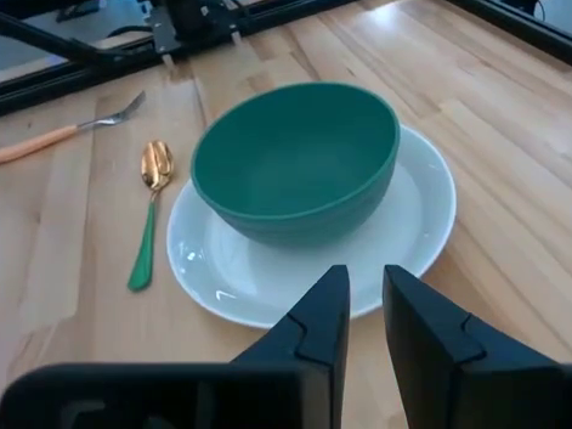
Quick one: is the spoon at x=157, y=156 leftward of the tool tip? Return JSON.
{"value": true}
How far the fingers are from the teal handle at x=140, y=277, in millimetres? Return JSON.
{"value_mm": 267}
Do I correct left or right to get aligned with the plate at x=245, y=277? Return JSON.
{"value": "left"}
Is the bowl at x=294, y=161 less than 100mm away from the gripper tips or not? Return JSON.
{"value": false}
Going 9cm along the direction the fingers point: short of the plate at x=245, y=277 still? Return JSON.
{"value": true}
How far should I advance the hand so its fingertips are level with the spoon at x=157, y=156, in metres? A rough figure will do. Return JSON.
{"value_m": 0.30}
